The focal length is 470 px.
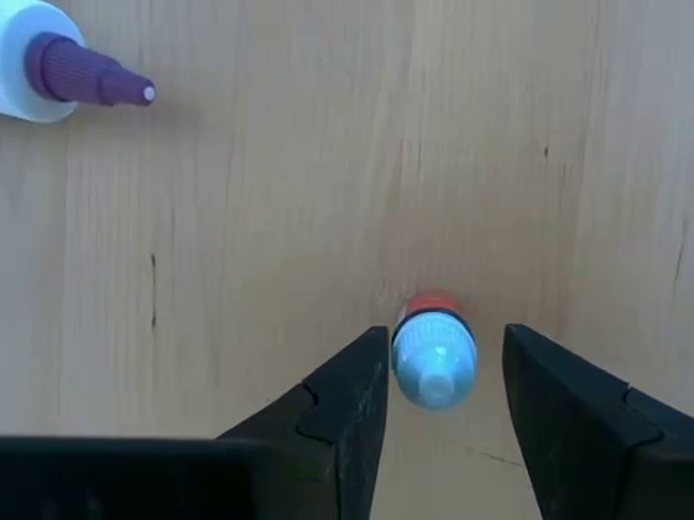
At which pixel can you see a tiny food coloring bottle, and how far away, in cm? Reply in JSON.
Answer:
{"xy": [433, 358], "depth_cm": 8.7}

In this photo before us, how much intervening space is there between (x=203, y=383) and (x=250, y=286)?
3.1 centimetres

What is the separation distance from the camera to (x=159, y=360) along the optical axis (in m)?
0.136

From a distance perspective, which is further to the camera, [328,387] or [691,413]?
[691,413]

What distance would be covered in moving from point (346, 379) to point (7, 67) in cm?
10.0

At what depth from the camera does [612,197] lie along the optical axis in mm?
115

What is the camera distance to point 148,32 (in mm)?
131

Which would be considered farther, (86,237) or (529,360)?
(86,237)

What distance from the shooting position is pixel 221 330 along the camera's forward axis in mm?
133

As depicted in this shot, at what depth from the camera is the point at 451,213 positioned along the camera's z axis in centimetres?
12.2

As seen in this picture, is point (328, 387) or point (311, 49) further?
point (311, 49)

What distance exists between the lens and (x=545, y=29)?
115mm

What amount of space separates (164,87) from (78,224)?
0.148ft

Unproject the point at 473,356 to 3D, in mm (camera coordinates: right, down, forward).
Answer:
(26, 19, 92)

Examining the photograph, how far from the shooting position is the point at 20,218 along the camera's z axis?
0.458ft

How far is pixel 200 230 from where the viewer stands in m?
0.132

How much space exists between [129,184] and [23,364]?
61 millimetres

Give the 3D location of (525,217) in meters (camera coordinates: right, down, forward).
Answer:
(0.047, -0.011, 0.119)
